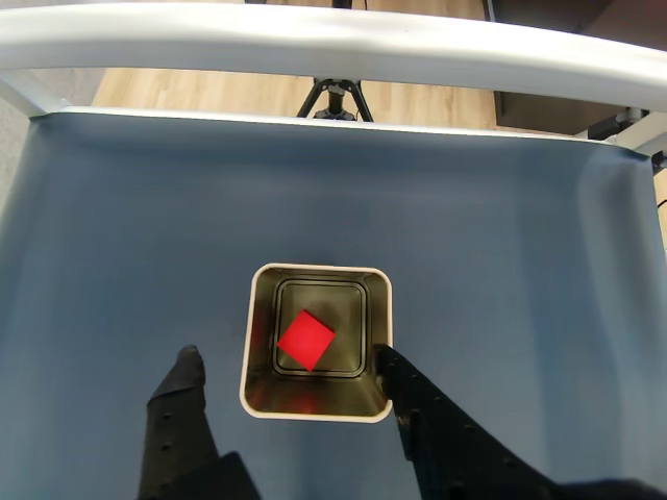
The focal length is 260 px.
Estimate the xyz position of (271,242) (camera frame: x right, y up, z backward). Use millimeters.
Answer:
(-49, 7, -230)

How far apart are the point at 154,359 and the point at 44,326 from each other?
0.098m

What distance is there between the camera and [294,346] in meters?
0.182

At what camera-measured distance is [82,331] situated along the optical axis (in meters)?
0.213

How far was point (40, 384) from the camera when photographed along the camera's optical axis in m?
0.205

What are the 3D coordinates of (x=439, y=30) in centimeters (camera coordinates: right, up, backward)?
(6.7, 12.9, -15.0)

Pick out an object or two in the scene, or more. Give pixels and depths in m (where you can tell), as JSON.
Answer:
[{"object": "tripod", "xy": [334, 97]}, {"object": "tin", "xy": [312, 413]}, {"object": "cube", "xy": [305, 340], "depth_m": 0.183}, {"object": "white rail", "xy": [334, 43], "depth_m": 0.141}]

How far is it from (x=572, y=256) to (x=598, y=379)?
0.376 ft

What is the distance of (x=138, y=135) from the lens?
23.9 cm

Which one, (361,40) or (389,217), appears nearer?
(361,40)

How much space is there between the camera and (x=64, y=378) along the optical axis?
0.207 metres

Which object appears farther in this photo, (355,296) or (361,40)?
(355,296)

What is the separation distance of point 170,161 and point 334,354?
227 mm

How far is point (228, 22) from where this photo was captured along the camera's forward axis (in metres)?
0.133

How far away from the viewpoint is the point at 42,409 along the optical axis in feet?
0.665

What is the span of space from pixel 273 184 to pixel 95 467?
27.2 cm

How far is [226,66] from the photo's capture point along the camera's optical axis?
0.150m
